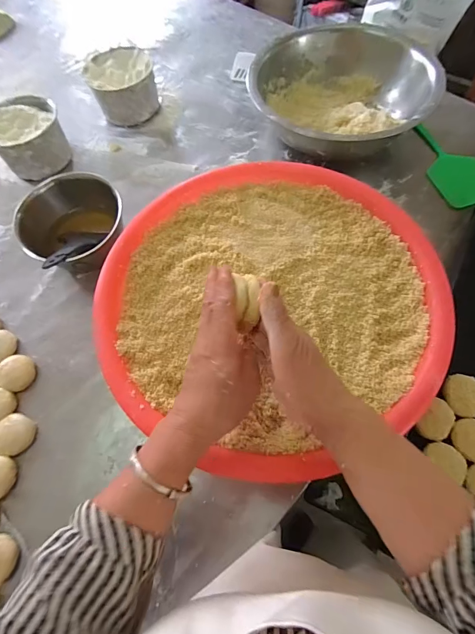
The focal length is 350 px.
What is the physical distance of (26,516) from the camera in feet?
1.58

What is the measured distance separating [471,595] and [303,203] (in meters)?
0.47

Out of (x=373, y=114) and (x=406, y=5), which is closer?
(x=373, y=114)

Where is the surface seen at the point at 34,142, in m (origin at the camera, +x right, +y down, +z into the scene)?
(-0.386, -0.332, 0.662)

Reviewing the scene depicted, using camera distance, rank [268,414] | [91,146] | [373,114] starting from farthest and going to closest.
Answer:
[91,146] → [373,114] → [268,414]

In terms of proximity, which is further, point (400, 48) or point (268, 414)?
point (400, 48)

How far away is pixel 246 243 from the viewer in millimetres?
491

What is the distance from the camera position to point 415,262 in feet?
1.50

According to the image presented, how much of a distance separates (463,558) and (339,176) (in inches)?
18.33

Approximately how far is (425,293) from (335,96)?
55.6 centimetres

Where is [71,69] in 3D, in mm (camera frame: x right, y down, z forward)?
(-415, -620, 869)

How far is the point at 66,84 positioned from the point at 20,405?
777 mm

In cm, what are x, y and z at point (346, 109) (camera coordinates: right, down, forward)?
(22.0, -41.8, 70.1)

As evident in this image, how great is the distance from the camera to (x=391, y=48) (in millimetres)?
699

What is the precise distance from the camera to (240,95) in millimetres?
795

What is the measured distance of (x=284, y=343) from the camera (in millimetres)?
286

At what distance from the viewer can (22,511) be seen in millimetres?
484

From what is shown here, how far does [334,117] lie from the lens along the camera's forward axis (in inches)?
27.89

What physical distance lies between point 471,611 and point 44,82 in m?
1.18

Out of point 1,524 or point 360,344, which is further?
point 1,524

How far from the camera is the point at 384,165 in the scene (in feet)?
2.27

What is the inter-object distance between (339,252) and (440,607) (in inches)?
14.87

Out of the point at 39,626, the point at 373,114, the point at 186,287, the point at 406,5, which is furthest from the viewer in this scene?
the point at 406,5
